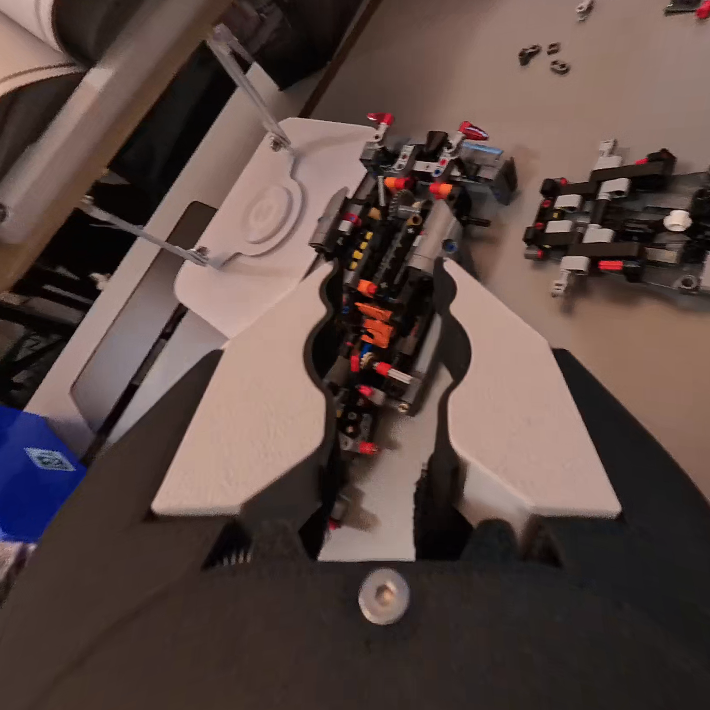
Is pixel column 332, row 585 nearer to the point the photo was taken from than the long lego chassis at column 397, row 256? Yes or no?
yes
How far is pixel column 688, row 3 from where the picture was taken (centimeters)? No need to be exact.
Around 23 centimeters.
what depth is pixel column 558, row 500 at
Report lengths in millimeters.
Estimated at 64 millimeters.
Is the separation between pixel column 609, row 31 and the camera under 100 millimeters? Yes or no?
no
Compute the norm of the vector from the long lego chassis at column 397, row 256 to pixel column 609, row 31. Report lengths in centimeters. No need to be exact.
Around 23 centimeters.
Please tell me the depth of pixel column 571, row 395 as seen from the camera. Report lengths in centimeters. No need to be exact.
Pixel column 571, row 395 sits about 8 centimeters away.
